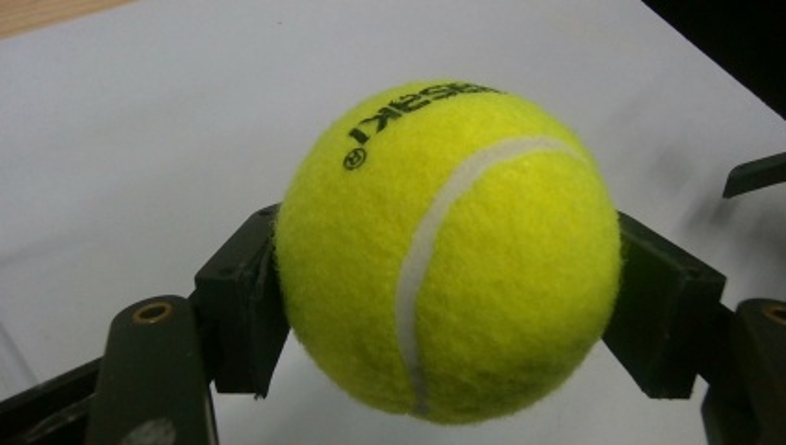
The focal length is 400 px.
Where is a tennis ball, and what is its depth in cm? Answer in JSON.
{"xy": [449, 228], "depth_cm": 5.9}
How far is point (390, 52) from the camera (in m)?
0.290
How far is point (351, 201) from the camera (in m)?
0.063
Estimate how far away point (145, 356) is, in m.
0.058
